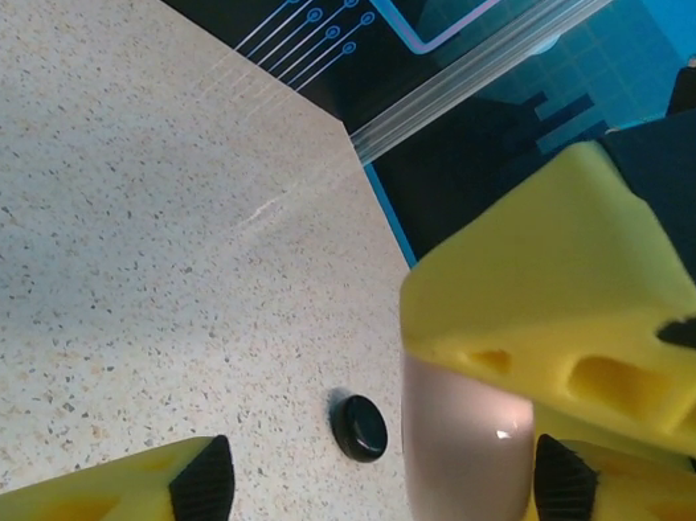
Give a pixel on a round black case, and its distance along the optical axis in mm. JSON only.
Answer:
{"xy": [360, 426], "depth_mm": 360}

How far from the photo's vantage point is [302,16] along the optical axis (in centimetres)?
55.7

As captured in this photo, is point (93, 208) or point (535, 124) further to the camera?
point (535, 124)

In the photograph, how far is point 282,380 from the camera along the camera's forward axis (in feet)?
1.137

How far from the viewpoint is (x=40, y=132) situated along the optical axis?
286 millimetres

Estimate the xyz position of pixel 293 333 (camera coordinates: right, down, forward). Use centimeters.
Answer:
(-4.0, 5.5, 38.4)

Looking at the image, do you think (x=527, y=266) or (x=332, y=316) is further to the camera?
(x=332, y=316)

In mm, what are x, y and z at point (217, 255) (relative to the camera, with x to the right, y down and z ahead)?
(-89, -3, 357)

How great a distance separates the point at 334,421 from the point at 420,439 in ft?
1.006

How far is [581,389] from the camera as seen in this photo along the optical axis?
6.0cm

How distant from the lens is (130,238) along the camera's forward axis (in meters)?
0.300

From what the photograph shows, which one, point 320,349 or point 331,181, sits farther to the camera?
point 331,181

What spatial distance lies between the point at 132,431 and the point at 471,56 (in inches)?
25.59

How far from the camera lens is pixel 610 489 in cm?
6.9

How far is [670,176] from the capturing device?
0.062 m

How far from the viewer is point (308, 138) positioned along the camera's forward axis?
612mm

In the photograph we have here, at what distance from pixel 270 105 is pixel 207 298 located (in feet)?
1.011
